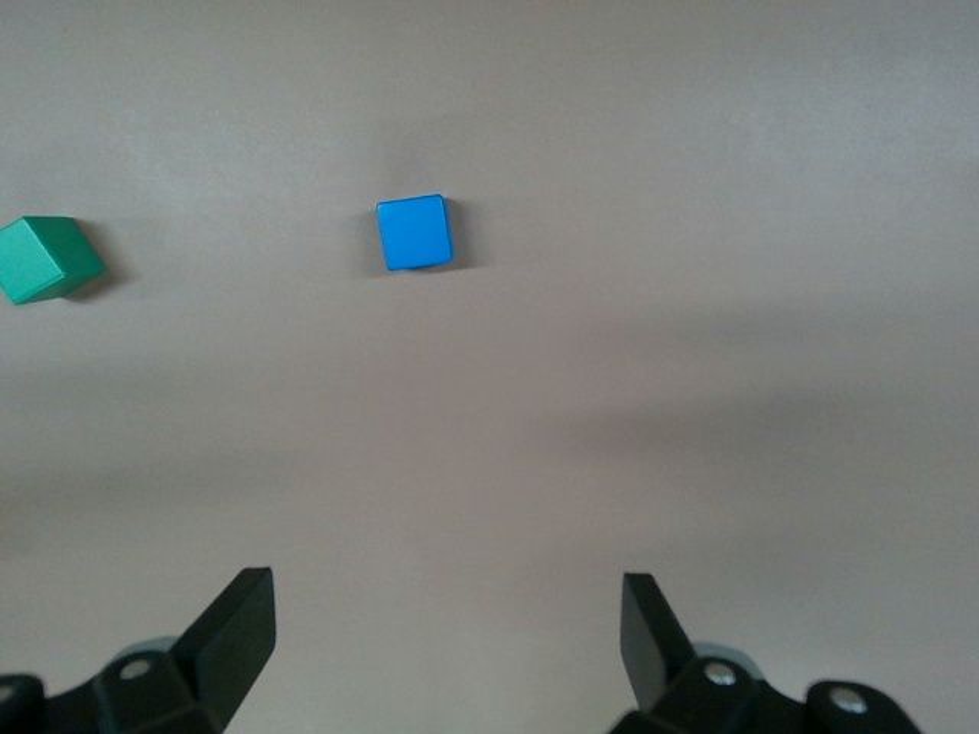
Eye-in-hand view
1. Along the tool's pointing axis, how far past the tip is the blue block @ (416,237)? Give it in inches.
~11.2 in
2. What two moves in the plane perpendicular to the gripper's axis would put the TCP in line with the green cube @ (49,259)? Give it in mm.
308 mm to the left, 109 mm up
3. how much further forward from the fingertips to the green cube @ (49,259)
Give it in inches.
~11.0 in
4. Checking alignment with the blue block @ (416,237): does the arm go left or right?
Left
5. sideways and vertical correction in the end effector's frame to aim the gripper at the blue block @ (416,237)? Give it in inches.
1.7 in to the left, 4.9 in up
